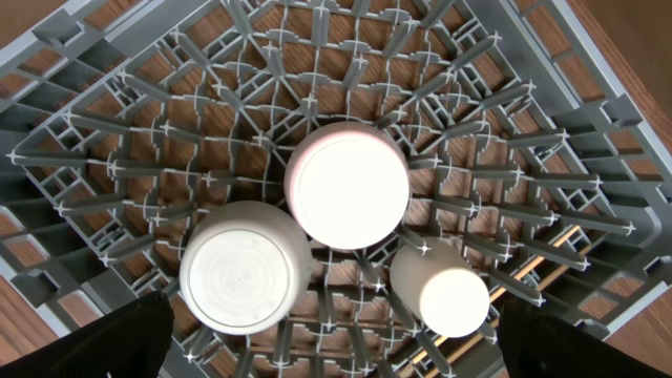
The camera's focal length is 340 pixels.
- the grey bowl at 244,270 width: 105 millimeters
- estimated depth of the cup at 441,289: 272 millimeters
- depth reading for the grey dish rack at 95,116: 316 millimeters
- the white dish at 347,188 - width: 104 millimeters
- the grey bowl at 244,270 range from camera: 278 millimeters
